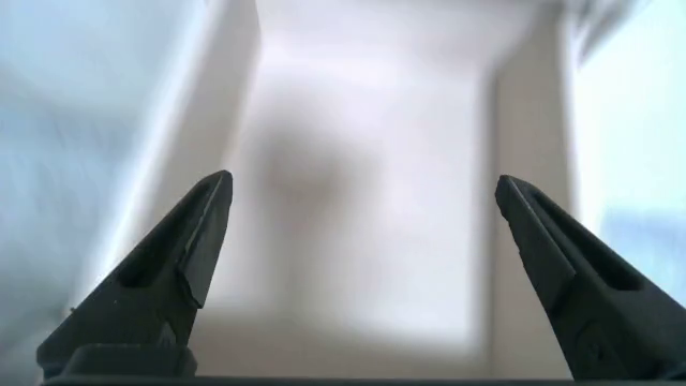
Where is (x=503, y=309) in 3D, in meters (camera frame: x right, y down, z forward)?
(0.171, 0.125, 0.370)

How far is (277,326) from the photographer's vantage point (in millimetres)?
382

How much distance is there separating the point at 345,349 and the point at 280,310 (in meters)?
0.08

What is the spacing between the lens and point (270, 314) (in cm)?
38.6

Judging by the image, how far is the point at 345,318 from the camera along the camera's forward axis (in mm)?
389

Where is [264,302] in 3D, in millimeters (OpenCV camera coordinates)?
(-86, 124, 389)

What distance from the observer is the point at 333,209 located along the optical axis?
0.42 metres

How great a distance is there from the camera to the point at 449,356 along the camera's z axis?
37.9 centimetres

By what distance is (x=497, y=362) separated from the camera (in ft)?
1.19

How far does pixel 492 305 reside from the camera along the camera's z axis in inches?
15.24

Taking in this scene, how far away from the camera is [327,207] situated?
425 millimetres

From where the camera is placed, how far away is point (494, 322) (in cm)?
38.1

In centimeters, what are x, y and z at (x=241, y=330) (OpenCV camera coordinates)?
(-10.8, 15.0, 37.7)
